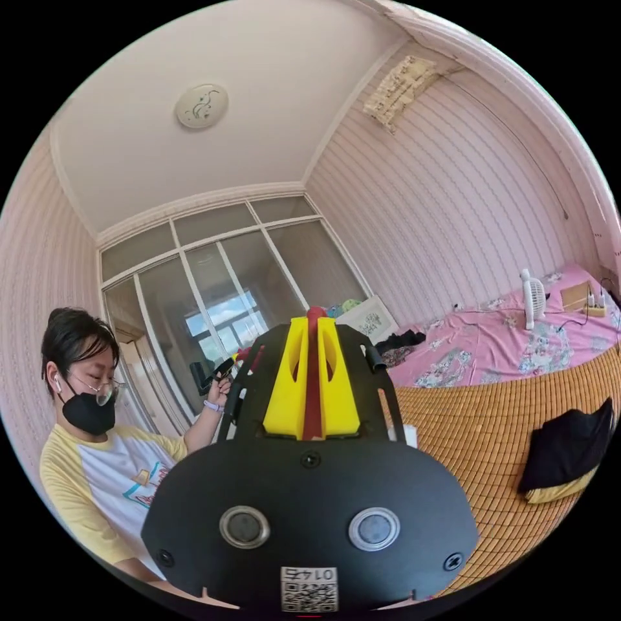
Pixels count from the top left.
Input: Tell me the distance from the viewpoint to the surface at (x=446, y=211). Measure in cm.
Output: about 118.9 centimetres
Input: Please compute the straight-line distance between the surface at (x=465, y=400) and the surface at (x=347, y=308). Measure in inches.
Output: about 65.1 inches
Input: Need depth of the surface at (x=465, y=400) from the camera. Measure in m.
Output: about 0.586 metres
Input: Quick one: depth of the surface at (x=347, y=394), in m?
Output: about 0.068 metres
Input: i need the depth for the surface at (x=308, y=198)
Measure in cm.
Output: about 234.9 centimetres
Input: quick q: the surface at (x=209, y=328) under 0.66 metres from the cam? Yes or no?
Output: no
